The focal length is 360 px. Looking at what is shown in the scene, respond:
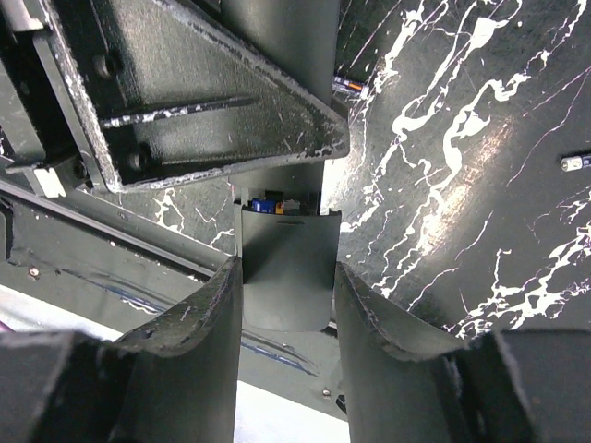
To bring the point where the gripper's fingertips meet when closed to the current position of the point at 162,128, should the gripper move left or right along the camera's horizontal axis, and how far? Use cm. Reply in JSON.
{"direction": "left", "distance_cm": 4.5}

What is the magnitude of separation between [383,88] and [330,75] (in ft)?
0.521

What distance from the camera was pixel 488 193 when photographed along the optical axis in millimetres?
291

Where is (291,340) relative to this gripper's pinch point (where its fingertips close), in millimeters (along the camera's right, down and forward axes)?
(-7, 106, 245)

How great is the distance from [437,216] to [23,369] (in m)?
0.309

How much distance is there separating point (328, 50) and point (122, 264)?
13.24 inches

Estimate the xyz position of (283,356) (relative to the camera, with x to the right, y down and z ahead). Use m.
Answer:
(-0.017, 0.147, 0.405)

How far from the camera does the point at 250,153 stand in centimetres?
12.8

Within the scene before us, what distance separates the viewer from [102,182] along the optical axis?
117mm

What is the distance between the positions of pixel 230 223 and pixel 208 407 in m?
0.277

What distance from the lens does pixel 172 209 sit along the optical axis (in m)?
0.337

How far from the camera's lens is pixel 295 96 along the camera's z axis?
117 millimetres

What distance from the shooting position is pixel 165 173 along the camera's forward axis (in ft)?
0.409

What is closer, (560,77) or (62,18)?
(62,18)

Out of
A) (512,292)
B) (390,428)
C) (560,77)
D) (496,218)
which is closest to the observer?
(390,428)

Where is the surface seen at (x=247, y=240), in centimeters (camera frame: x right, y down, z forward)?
(-2.0, 0.6, 13.9)

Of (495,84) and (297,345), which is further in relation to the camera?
(297,345)

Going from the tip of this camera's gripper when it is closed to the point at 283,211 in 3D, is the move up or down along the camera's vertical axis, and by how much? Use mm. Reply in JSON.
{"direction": "up", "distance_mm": 25}

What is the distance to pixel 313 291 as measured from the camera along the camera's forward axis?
147 mm

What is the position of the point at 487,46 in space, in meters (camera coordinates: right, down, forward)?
(0.128, -0.122, 0.244)

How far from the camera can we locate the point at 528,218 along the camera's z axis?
0.296 meters

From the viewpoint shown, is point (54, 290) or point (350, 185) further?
point (54, 290)

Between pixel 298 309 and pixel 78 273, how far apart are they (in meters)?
0.335

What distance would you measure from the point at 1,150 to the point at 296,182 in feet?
1.107

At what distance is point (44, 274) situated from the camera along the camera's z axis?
39.3 centimetres

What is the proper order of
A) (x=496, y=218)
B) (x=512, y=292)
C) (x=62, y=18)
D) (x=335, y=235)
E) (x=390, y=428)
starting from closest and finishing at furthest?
(x=390, y=428), (x=62, y=18), (x=335, y=235), (x=496, y=218), (x=512, y=292)

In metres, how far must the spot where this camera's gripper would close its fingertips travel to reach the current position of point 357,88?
0.167
